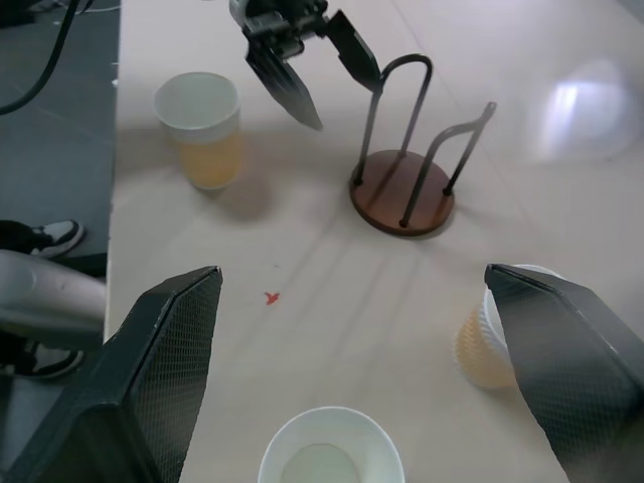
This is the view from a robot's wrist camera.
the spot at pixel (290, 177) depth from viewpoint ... 16 in
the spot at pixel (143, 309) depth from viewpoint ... 3 in
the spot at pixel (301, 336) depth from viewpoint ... 13 in
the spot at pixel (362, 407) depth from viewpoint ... 12 in
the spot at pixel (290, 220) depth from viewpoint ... 15 in
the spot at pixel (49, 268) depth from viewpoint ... 19 in
